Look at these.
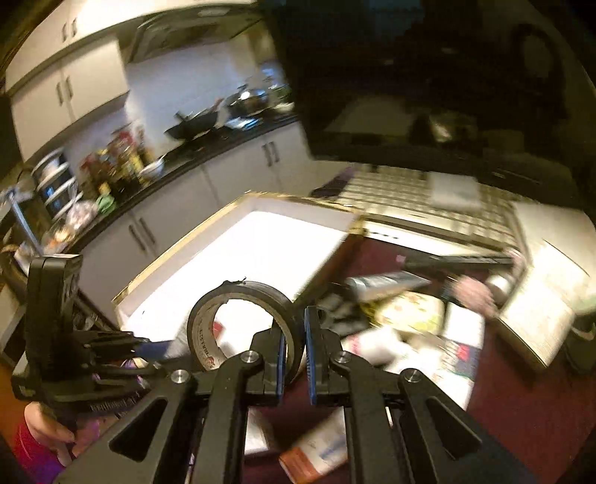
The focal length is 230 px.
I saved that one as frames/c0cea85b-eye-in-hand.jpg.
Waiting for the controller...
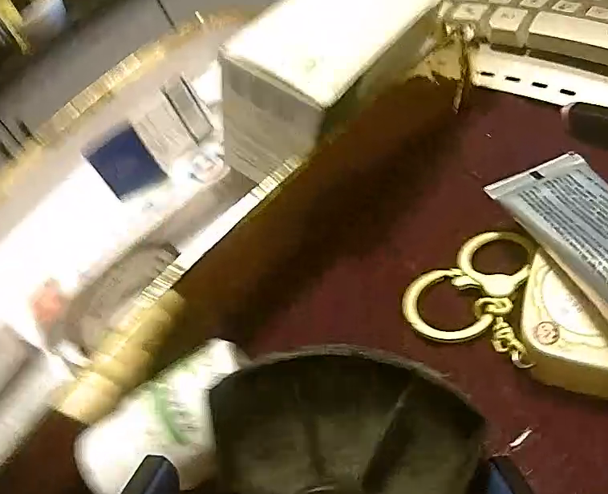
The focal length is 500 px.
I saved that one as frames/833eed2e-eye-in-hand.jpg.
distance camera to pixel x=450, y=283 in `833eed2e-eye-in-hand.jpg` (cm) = 16
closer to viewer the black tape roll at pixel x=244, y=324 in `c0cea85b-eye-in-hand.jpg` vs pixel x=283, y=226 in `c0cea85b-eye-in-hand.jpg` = black tape roll at pixel x=244, y=324 in `c0cea85b-eye-in-hand.jpg`
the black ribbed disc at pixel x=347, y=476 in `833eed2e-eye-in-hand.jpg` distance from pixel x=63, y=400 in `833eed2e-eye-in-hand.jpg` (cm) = 9
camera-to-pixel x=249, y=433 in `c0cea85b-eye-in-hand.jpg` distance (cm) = 12
